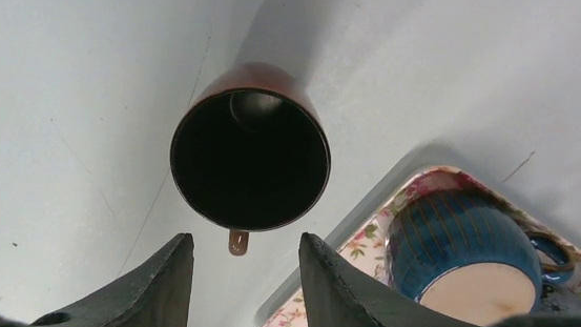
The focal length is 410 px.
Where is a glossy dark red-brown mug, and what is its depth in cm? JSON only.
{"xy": [250, 157], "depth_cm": 23.4}
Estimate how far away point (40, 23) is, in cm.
22.9
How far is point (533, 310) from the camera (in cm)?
22.9
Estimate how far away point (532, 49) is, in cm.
21.8
